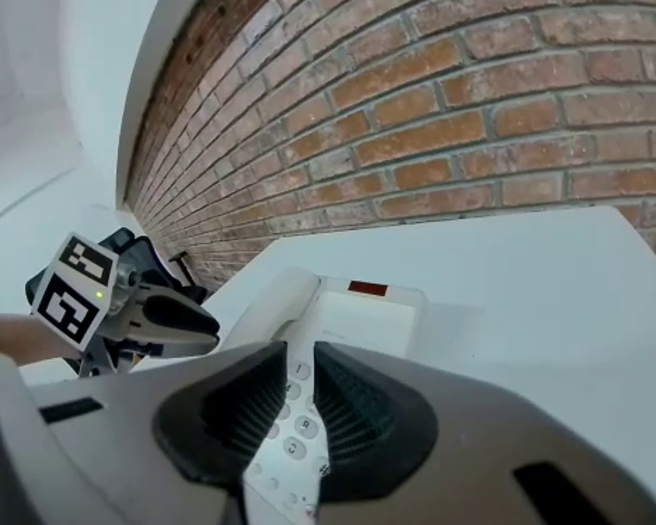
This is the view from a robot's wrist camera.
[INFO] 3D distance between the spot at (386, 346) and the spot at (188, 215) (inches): 45
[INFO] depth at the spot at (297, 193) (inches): 20
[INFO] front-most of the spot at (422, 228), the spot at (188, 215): spot at (422, 228)
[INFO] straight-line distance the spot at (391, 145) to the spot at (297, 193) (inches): 10
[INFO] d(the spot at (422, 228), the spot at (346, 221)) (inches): 7
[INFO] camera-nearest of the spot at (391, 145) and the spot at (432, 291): spot at (432, 291)
